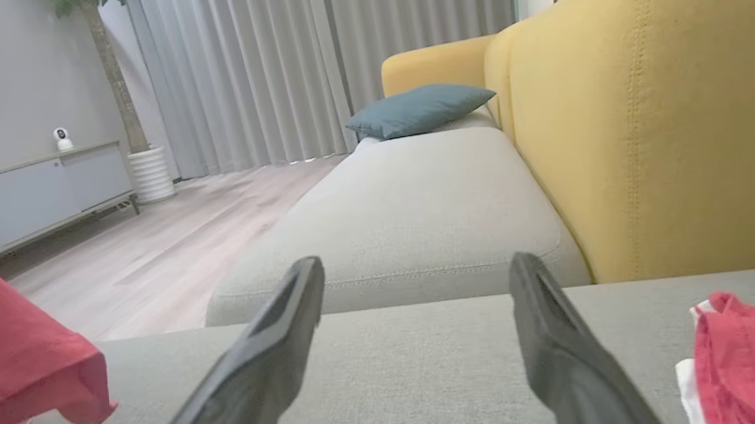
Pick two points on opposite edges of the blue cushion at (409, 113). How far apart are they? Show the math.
Real span: about 52.0 cm
Edge pixels: (357, 131), (484, 89)
Apparent span = sqrt((484 - 357)^2 + (131 - 89)^2) = 134 px
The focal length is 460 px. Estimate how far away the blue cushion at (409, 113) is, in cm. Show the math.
Distance = focal length * real span / apparent span = 460 * 52.0 / 134 = 178.5 cm
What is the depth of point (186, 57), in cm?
373.3
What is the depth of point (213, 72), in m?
3.77
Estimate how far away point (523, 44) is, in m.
1.19
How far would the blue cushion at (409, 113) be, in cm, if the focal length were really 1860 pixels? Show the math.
Distance = focal length * real span / apparent span = 1860 * 52.0 / 134 = 721.8 cm
